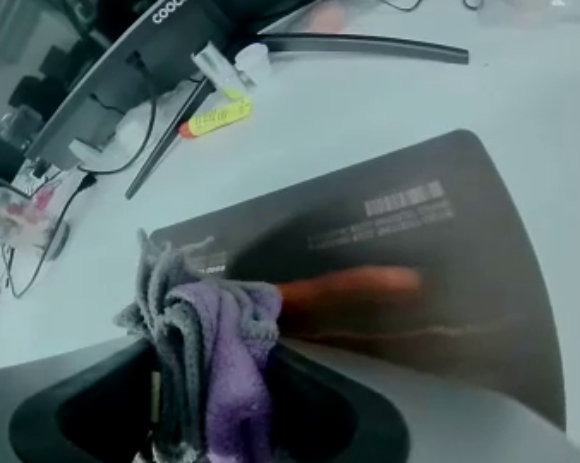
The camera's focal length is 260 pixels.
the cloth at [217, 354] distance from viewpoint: 3.6 inches
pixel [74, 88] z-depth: 6.8 inches
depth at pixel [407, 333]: 4.1 inches
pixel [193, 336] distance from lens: 3.4 inches
